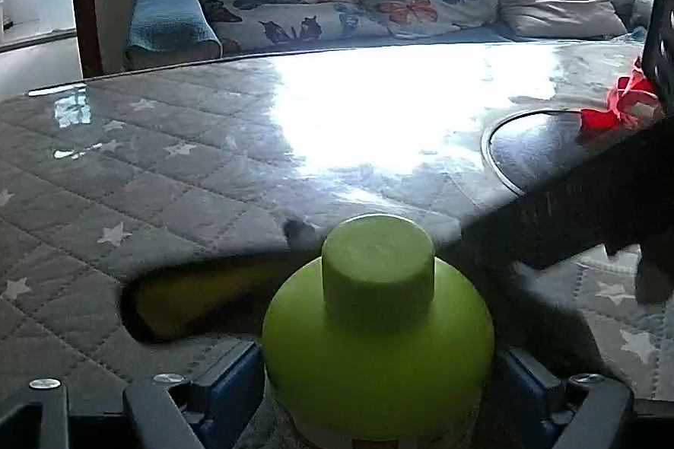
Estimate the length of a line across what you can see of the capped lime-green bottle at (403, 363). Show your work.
Actual span ≈ 5.1 cm
Opposite edges: (262, 345), (490, 374)
Span in the image = √((490 − 262)² + (374 − 345)²) = 230 px
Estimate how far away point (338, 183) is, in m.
0.390
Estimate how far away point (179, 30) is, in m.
1.206
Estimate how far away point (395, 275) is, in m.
0.107
